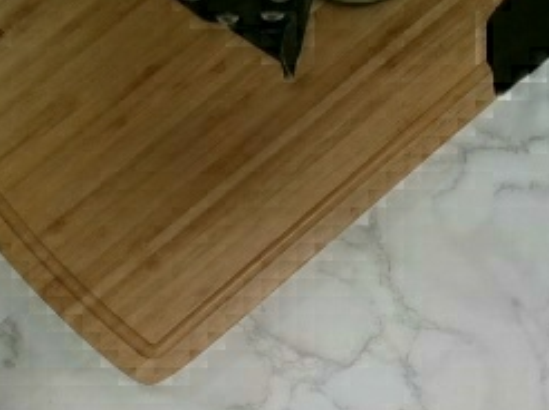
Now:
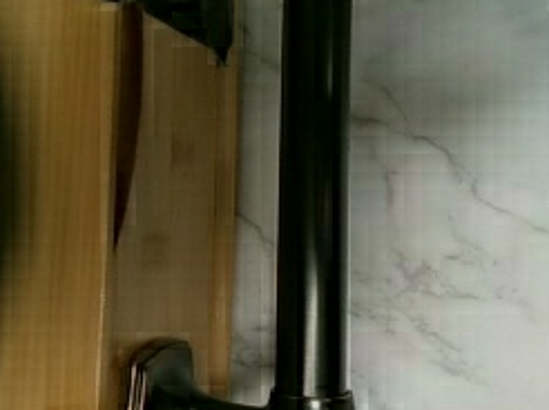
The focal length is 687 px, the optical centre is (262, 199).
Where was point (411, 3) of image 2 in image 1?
[6, 371]
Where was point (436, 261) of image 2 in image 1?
out of view
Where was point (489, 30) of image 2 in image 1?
[57, 375]
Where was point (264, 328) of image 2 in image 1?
out of view
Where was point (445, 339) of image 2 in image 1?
out of view
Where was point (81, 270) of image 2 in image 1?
out of view
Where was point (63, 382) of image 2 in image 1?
out of view
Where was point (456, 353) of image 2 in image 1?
out of view
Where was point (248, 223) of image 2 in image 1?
out of view
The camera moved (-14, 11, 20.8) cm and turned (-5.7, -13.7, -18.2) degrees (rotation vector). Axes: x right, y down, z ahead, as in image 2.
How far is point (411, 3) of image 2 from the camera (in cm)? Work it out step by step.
In image 1: (6, 371)
Lens distortion: small
Without the rotation = (6, 371) rotated by (5.7, 13.7, 18.2) degrees = (154, 236)
Parallax in x = 154 - 411 = -257 px
Pixels from centre = 154 - 262 = -108 px
Depth = (focal length · move right - pixels from centre · move ahead) / parallax = (687 · (-14) - (-108) · 20.8) / (-257) = (-9618 - (-2246.4)) / (-257) = -7371.6 / (-257) = 28.7 cm
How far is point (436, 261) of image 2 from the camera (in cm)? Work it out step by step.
In image 1: out of view, so can't triangulate
Estimated depth ≈ 28.3 cm
